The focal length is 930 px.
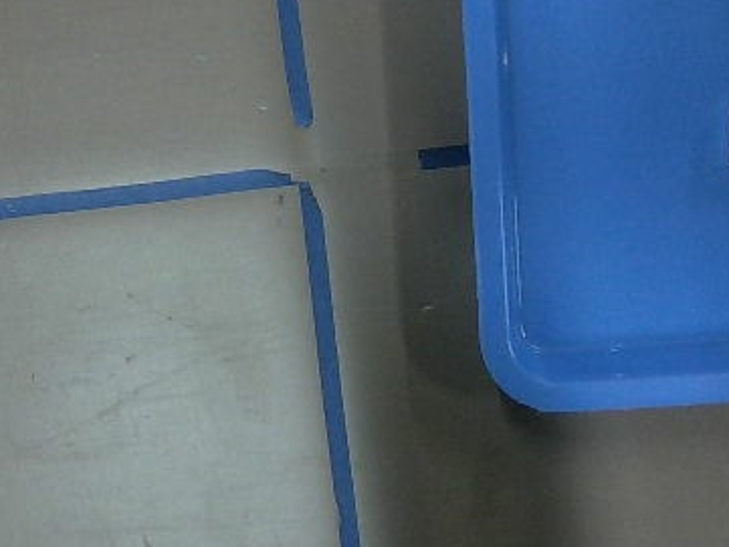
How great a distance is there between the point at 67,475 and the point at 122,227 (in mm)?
133

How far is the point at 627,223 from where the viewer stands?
471mm

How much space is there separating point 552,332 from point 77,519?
0.865ft

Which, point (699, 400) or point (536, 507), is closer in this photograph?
point (699, 400)

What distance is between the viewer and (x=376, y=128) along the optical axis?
1.519 feet

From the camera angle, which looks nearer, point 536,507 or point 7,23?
point 7,23

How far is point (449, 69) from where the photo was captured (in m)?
0.459

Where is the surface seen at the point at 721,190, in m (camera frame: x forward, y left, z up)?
(0.470, -0.177, 0.041)

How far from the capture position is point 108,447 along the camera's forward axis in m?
0.483

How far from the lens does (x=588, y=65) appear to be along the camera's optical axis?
459 mm

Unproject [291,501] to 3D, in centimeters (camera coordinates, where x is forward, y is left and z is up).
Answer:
(48.9, 3.8, -11.8)

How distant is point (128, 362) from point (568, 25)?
10.93 inches

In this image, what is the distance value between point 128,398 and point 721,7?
35.5 cm

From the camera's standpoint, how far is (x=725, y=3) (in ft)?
1.498

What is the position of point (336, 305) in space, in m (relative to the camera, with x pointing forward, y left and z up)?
(0.475, 0.015, -0.016)

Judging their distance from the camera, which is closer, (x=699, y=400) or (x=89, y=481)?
(x=699, y=400)

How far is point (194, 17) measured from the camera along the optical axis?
0.453 m

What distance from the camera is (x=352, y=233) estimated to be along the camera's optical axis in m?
0.470

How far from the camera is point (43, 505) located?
486 millimetres

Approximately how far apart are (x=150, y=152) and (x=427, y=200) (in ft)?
0.462

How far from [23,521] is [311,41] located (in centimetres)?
29.0
